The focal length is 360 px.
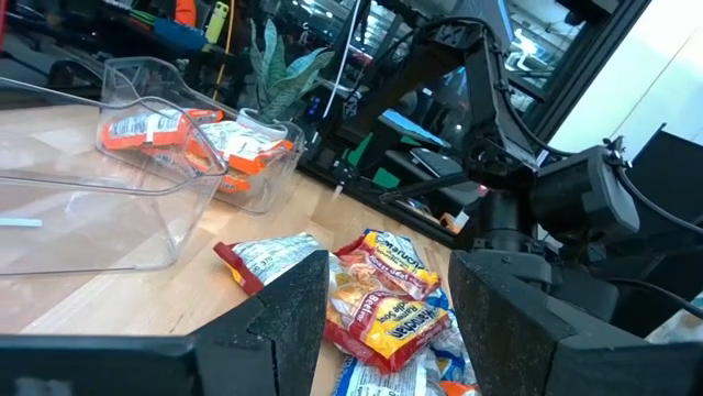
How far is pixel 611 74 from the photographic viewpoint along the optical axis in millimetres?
2839

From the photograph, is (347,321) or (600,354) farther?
(347,321)

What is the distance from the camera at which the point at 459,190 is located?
107.2cm

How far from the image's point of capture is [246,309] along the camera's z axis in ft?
0.222

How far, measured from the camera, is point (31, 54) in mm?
2526

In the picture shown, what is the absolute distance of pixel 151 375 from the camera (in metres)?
0.036

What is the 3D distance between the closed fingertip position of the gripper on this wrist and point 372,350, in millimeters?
219

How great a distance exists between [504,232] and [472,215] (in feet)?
0.242

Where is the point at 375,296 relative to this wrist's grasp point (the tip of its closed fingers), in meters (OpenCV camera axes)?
(0.010, 0.074, 0.238)

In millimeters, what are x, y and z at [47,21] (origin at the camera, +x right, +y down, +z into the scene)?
(-2374, -1390, 2725)

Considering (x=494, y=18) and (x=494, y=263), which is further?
(x=494, y=18)

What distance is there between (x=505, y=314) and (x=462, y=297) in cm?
2.3

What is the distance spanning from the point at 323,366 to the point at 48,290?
0.719ft

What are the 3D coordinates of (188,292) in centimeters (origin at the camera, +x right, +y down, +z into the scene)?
(-14.9, 8.1, 31.6)

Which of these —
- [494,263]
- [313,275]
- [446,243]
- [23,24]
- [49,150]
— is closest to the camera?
[313,275]

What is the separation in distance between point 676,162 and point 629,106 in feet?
1.908

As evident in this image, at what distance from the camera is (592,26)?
3.202m

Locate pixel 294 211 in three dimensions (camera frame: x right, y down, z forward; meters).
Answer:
(-0.097, 0.016, 0.575)

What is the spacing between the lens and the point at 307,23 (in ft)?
10.456

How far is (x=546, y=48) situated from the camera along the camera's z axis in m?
3.376

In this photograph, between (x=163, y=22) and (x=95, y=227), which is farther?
(x=163, y=22)

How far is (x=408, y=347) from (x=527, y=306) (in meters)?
0.258

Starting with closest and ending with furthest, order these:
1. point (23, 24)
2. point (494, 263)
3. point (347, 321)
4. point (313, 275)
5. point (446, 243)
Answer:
point (313, 275) < point (494, 263) < point (347, 321) < point (446, 243) < point (23, 24)

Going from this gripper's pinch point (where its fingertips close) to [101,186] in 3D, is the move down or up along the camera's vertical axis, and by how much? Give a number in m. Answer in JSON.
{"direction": "up", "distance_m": 0.035}

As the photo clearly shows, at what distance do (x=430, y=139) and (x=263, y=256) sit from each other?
1.074 meters

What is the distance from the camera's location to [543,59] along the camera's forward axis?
3.412m

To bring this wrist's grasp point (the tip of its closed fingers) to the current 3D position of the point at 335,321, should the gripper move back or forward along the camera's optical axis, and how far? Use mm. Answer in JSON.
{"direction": "forward", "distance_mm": 218}
